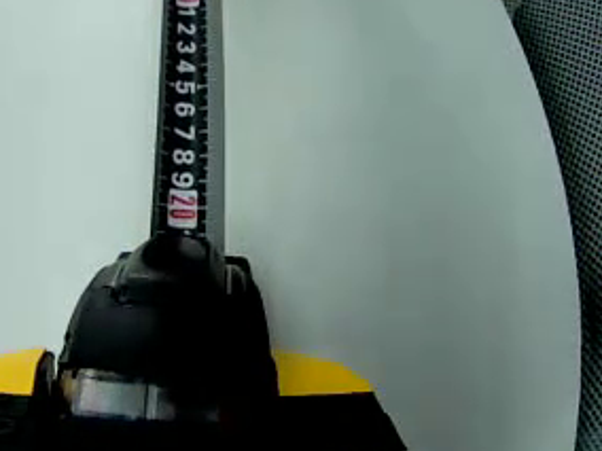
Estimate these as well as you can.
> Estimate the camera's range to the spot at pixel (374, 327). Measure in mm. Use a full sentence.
The range from the camera to the spot at pixel (374, 327) is 181 millimeters.
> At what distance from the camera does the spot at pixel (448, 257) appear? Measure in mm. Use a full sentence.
The estimated depth of the spot at pixel (448, 257) from the camera is 194 millimeters.
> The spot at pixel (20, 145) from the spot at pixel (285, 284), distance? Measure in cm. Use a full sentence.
Measured point to point, the spot at pixel (20, 145) and the spot at pixel (285, 284) are 13.0 centimeters apart.
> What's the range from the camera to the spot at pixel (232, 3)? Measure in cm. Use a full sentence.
The range from the camera to the spot at pixel (232, 3) is 20.3 centimeters.
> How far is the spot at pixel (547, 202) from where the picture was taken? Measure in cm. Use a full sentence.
The spot at pixel (547, 202) appears at a camera distance of 21.2 centimeters.
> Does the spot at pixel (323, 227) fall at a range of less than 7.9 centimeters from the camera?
No.
